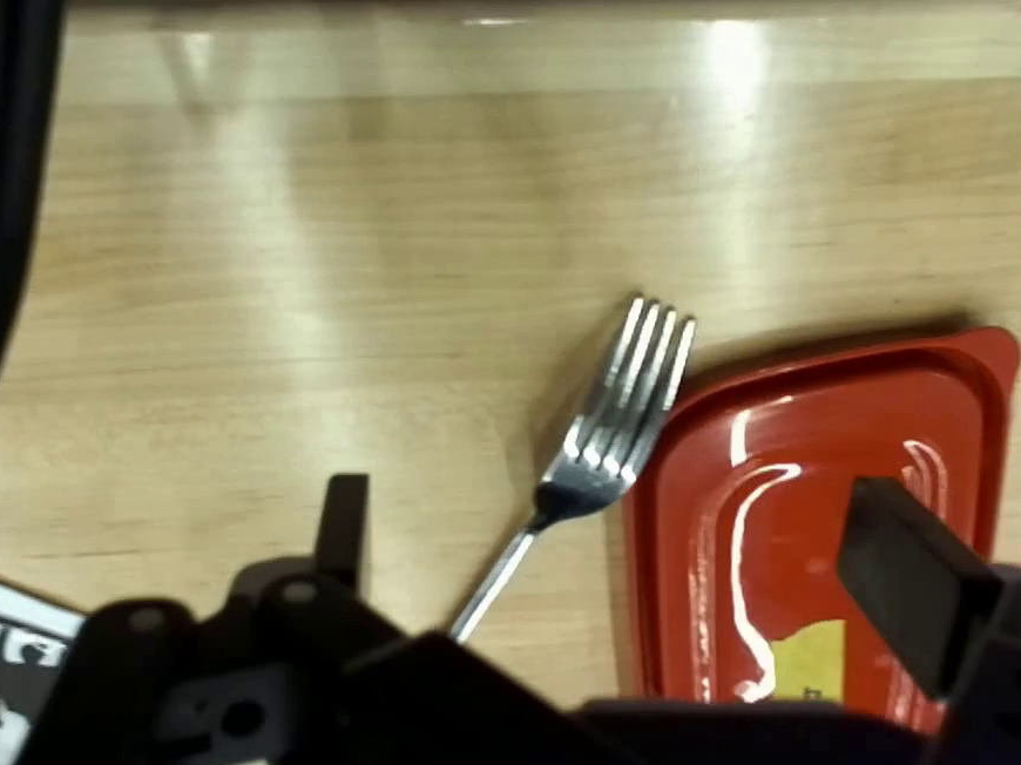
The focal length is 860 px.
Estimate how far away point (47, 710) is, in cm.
9.2
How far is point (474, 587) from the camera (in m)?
0.291
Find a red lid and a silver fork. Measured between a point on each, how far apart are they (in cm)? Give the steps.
Red lid: at (893, 408), depth: about 24.8 cm
Silver fork: at (596, 465), depth: about 24.0 cm
Offset in the image plane: about 8.8 cm
Depth offset = 24.8 - 24.0 = 0.8 cm
Straight-line distance = sqrt(offset in the image plane^2 + depth offset^2) = sqrt(8.8^2 + 0.8^2) = 8.8 cm
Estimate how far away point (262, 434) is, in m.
0.256
